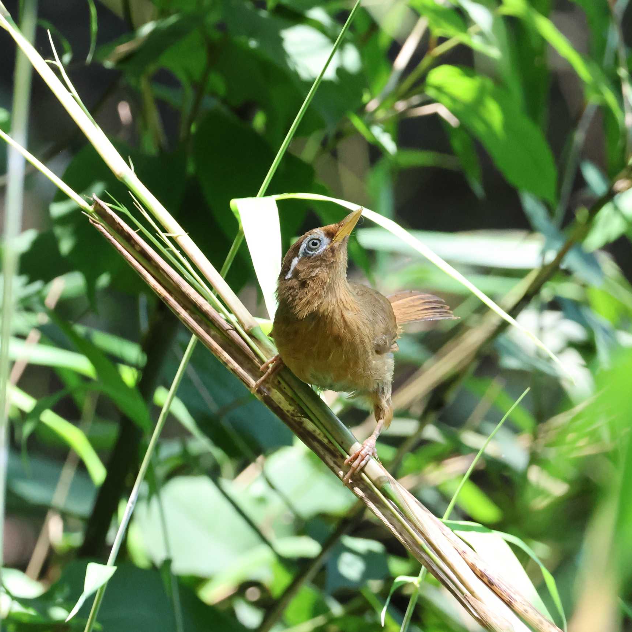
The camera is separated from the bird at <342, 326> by 65.7 centimetres.
